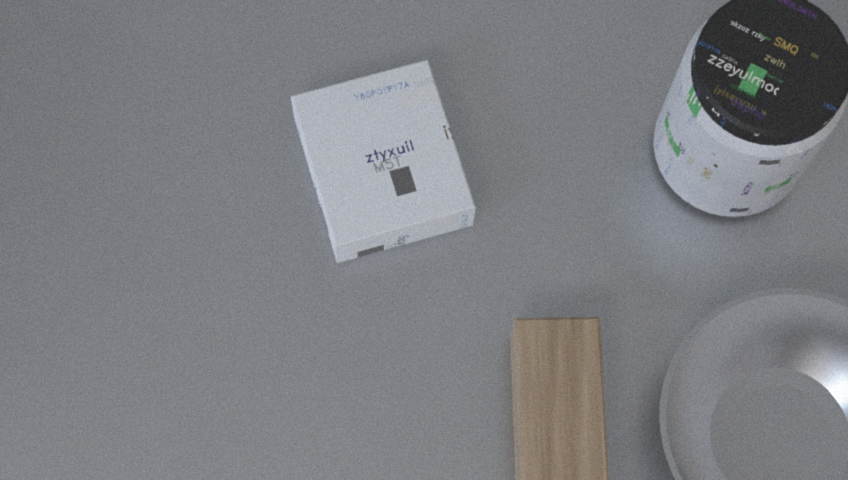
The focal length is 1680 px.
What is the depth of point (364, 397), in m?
0.811
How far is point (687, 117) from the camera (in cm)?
76.9
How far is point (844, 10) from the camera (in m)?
0.877
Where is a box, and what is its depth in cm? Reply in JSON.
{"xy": [383, 161], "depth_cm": 81.6}
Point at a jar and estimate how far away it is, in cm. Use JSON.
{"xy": [751, 104], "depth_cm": 74.1}
